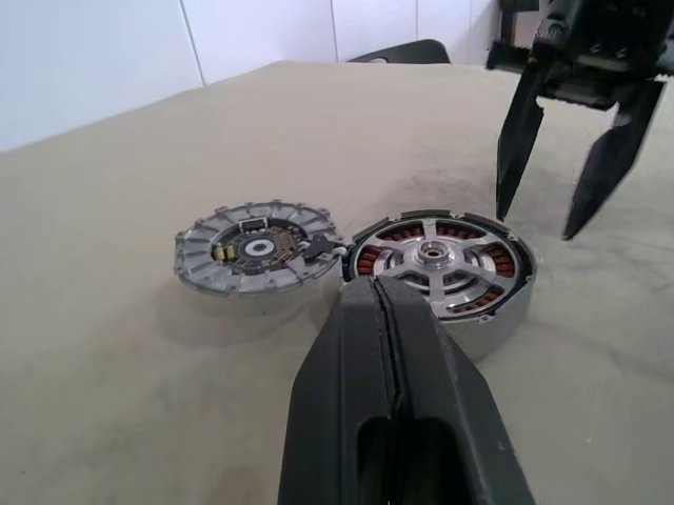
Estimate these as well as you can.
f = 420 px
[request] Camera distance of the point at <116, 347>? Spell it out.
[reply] two hundred seventeen millimetres
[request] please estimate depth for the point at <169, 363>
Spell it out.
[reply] two hundred four millimetres
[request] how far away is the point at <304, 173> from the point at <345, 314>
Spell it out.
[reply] three hundred thirteen millimetres
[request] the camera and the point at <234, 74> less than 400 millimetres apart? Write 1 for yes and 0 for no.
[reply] 0
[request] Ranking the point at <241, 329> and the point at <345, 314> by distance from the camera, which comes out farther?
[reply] the point at <241, 329>
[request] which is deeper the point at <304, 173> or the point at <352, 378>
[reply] the point at <304, 173>
